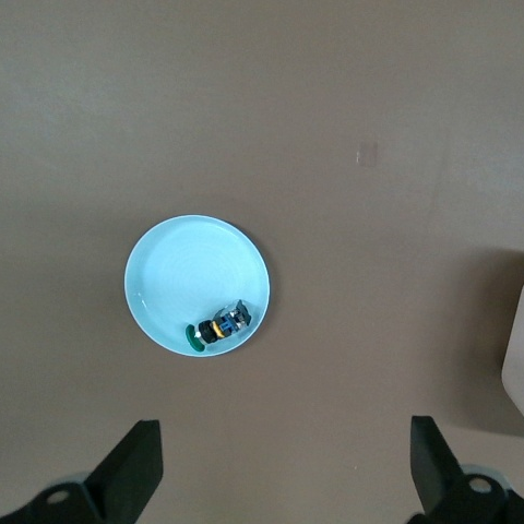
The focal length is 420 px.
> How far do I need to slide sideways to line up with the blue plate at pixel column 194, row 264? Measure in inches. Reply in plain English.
The TCP must translate sideways to align with the blue plate at pixel column 194, row 264, by 5.8 in left.
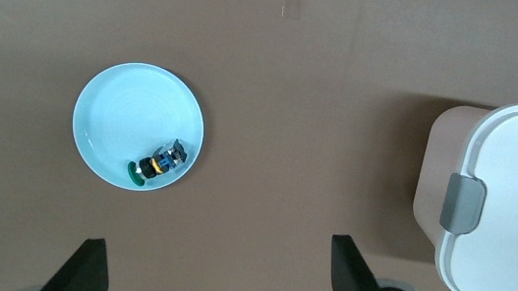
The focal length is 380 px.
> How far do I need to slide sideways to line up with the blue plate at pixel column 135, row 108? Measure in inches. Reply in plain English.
The TCP must translate sideways to align with the blue plate at pixel column 135, row 108, by 5.9 in left.
